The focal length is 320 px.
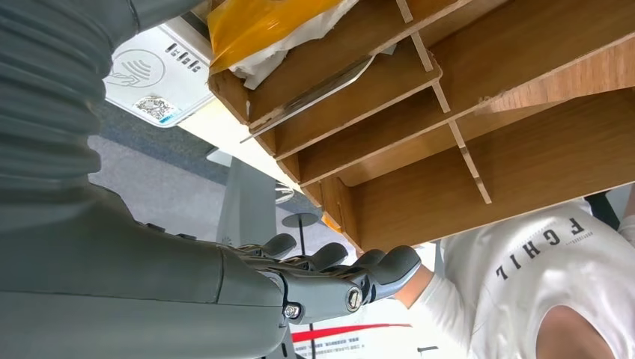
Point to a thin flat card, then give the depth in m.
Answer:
[314,94], 0.161 m

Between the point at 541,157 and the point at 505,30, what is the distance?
0.286 ft

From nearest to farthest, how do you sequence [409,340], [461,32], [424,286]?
[461,32] → [424,286] → [409,340]

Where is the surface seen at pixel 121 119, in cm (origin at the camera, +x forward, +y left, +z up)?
(132.4, 80.7, 26.8)

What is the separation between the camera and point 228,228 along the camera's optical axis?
1330 millimetres

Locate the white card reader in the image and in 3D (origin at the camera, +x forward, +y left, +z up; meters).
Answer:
(154, 78), at (0.208, 0.105, 0.068)

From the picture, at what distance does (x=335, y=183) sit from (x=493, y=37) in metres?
0.139

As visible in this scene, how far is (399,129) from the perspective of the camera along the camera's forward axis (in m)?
0.183

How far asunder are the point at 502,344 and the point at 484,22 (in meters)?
0.670

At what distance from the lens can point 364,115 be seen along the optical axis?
17.1cm

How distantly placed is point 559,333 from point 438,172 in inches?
22.68

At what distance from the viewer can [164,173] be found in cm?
170.8

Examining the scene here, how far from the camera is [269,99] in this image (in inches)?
7.10

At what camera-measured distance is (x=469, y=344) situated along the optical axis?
64.2 cm

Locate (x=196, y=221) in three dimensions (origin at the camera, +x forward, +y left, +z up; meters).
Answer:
(2.254, 0.842, -0.260)

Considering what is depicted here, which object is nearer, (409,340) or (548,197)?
(548,197)

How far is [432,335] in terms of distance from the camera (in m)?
0.661

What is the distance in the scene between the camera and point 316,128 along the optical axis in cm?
18.5

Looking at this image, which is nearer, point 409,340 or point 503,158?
point 503,158
